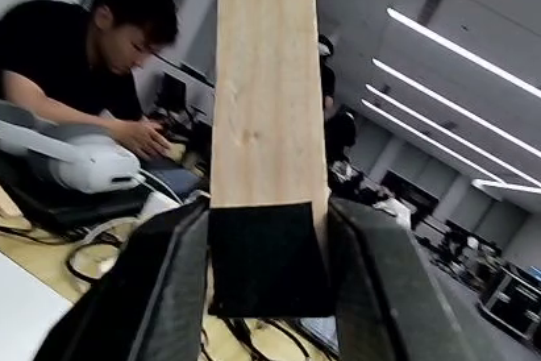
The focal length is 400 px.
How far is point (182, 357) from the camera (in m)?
0.07
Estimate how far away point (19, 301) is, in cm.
41.3
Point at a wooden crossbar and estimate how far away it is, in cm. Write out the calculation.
Position in the image: (267, 42)
Opposite edges: (216, 84), (318, 80)
Span in the image = √((318 − 216)² + (84 − 80)²) = 102 px
Real span ≈ 2.8 cm
Depth = focal length × real span / span in the image = 400 × 2.8 / 102 = 11.0 cm
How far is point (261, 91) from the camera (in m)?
0.11
